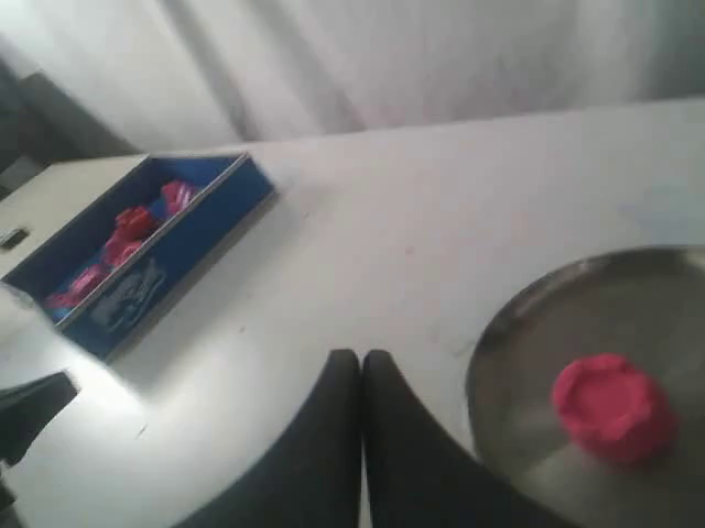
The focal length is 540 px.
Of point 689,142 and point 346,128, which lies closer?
point 689,142

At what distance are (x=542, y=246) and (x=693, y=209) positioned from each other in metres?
0.130

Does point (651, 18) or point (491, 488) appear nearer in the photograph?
point (491, 488)

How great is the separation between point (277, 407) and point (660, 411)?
0.335 metres

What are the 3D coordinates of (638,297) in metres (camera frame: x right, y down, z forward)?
(0.228, 0.046, 0.435)

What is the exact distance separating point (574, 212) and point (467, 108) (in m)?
0.386

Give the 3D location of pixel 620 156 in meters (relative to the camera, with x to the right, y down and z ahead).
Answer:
(0.288, -0.089, 0.586)

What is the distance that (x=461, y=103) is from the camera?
2.913 feet

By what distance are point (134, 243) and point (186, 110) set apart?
526mm

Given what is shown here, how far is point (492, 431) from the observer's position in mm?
405

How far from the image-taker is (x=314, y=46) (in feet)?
3.178

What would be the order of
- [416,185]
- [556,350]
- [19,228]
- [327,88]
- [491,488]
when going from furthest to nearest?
[19,228], [327,88], [416,185], [556,350], [491,488]

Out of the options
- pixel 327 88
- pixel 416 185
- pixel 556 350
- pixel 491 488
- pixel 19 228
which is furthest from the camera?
pixel 19 228

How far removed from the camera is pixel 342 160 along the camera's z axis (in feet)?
2.962

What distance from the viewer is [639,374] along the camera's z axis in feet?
1.170

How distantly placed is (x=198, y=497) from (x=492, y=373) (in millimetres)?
288

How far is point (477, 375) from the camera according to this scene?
44.3 cm

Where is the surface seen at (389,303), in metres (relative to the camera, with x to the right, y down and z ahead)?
(0.041, 0.067, 0.577)

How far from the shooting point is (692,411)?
0.353 meters

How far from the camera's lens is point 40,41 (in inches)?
60.50

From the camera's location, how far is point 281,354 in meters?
0.595

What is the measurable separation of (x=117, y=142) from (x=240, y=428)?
149.7cm
